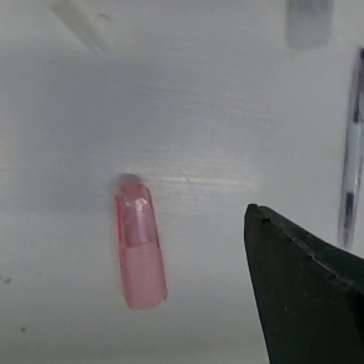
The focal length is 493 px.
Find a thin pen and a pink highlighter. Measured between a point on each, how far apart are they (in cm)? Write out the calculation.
Thin pen: pixel (353, 146), depth: about 30.9 cm
Pink highlighter: pixel (140, 258), depth: about 29.4 cm
Gap in the image plane: about 15.0 cm
Depth gap = 30.9 - 29.4 = 1.5 cm
Total distance = sqrt(gap in the image plane^2 + depth gap^2) = sqrt(15.0^2 + 1.5^2) = 15.1 cm
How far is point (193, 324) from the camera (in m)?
0.340
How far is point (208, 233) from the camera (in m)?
0.313
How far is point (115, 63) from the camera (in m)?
0.257
